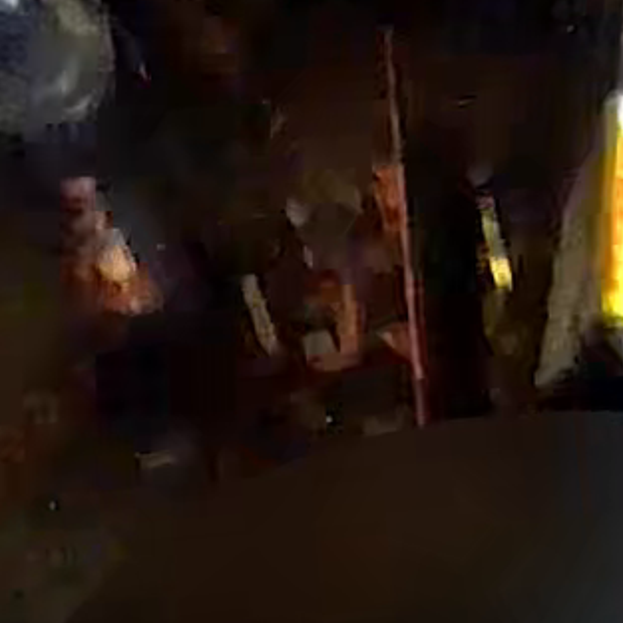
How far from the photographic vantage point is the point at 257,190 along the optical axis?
1.359 m

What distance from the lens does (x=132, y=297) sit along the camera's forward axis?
3.705 feet

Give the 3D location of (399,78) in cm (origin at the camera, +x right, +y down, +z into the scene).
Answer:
(9.4, -24.9, 139.8)

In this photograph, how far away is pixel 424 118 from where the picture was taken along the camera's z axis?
1405 mm

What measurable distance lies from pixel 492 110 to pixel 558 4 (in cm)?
13.1

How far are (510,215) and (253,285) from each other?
294 millimetres

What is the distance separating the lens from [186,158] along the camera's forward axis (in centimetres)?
136.0

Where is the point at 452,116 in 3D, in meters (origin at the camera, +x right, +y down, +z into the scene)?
(0.153, -0.211, 1.409)

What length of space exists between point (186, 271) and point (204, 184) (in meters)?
0.094

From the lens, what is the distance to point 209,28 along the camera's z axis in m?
1.378

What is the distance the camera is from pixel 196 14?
4.463 ft

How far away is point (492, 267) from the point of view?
4.777 ft

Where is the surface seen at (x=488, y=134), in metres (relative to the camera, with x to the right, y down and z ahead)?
(0.192, -0.192, 1.414)

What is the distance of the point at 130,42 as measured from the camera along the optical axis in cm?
137.7

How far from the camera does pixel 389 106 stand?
4.607 ft
